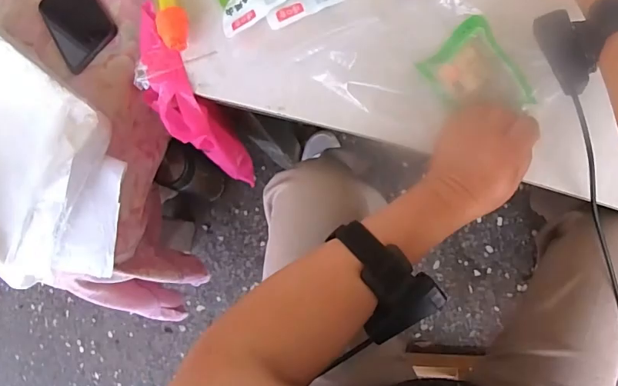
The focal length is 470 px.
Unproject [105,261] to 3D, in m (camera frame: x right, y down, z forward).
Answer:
(-0.238, 0.075, 0.503)

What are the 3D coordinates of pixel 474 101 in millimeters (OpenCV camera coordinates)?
(140, -80, 382)

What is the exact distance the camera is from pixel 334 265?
328 mm

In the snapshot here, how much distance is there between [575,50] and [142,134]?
49.6 cm

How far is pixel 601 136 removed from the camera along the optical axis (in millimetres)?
330

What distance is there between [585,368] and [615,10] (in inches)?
13.20

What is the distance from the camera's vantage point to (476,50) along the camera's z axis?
376 millimetres

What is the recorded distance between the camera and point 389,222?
1.169ft

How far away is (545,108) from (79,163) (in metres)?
0.46

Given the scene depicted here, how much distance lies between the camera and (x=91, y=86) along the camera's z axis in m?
0.50

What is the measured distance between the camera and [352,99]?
1.346 feet

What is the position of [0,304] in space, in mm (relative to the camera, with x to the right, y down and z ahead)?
(-810, 265, 992)

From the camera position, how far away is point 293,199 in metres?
0.44

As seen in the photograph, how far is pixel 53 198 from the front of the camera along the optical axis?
0.42m

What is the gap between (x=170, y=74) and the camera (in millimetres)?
442
